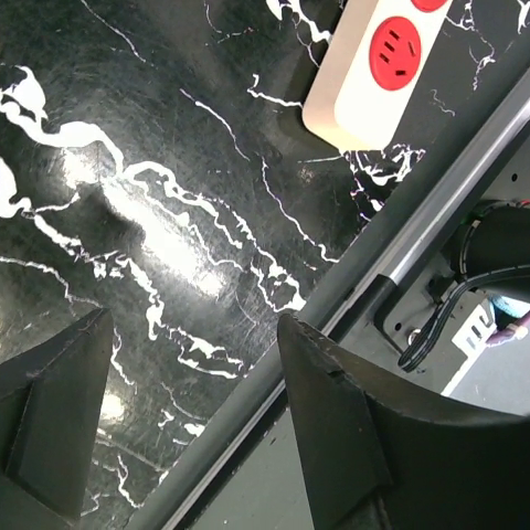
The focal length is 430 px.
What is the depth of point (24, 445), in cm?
7.6
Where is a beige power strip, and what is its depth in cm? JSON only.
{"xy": [382, 43], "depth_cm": 22.3}
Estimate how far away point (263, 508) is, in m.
0.31
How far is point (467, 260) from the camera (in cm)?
29.9
